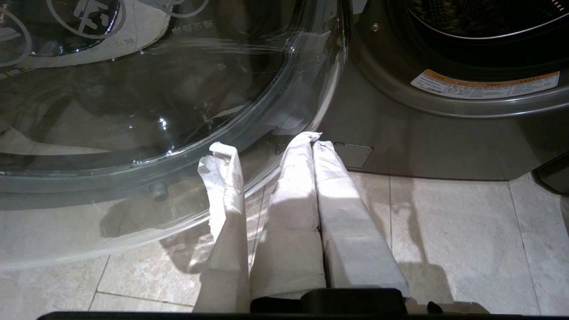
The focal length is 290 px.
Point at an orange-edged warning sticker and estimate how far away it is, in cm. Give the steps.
Pixel: (485, 84)
Edges: (410, 83), (555, 86)
Span in pixels = sqrt((555 - 410)^2 + (86 - 83)^2) = 145 px
Physical span ≈ 24.4 cm
Depth = focal length * physical span / span in pixels = 290 * 24.4 / 145 = 48.8 cm
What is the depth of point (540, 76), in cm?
47.9
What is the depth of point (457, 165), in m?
0.707
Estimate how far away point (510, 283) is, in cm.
67.2
